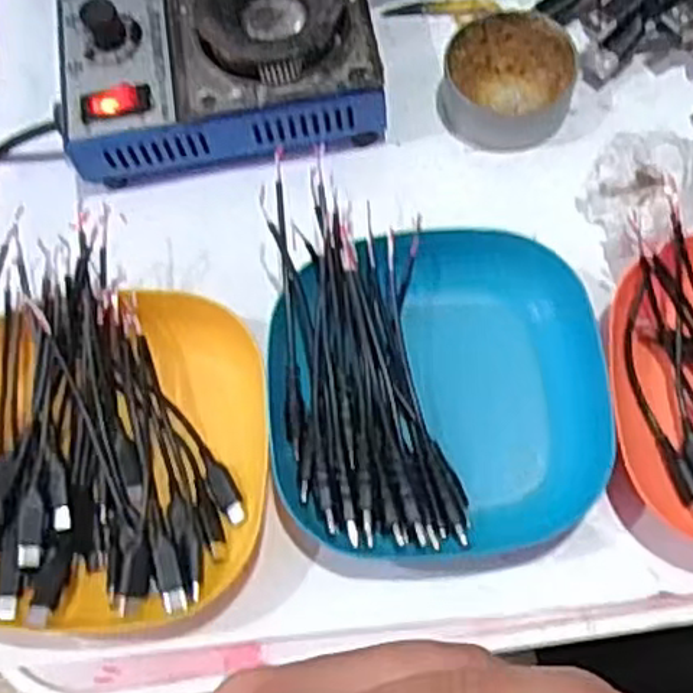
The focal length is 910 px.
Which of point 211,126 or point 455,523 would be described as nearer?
point 455,523

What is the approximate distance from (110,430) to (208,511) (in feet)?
0.18

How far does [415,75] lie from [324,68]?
0.06m

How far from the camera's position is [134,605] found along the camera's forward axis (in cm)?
36.2

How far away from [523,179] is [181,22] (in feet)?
0.59

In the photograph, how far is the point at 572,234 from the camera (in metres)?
0.42

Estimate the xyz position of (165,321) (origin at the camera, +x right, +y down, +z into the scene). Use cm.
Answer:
(-8.1, -1.1, 41.0)

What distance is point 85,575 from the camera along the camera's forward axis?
37.7 centimetres

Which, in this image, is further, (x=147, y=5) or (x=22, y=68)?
(x=22, y=68)

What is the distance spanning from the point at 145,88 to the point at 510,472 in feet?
0.79

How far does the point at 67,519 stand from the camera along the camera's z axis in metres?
0.38

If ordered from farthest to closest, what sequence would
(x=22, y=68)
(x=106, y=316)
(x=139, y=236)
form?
1. (x=22, y=68)
2. (x=139, y=236)
3. (x=106, y=316)

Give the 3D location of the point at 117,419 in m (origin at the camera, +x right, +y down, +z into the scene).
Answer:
(-0.097, 0.031, 0.393)

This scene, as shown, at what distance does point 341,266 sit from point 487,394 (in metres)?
0.08

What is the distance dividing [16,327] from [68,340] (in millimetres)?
24

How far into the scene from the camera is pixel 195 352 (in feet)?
1.35

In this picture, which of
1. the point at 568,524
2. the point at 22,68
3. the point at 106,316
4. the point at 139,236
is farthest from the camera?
the point at 22,68

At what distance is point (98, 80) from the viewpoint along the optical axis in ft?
1.42

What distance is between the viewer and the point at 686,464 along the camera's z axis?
369 mm

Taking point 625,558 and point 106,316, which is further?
point 106,316

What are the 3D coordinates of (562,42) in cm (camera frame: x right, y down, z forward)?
(10.6, -14.9, 44.1)

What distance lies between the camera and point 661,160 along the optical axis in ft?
1.28

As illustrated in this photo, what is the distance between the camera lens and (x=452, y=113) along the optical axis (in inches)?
17.94
